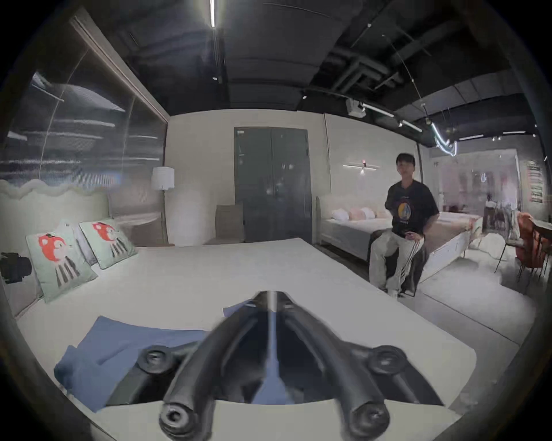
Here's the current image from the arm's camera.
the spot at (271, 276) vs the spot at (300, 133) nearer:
The spot at (271, 276)
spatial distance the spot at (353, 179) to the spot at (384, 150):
1.43 meters
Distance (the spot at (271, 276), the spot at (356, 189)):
3.25 meters
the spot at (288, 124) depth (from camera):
2.88 meters
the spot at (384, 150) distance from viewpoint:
3.34 meters
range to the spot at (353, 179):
3.24 meters
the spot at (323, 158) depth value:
3.08 meters
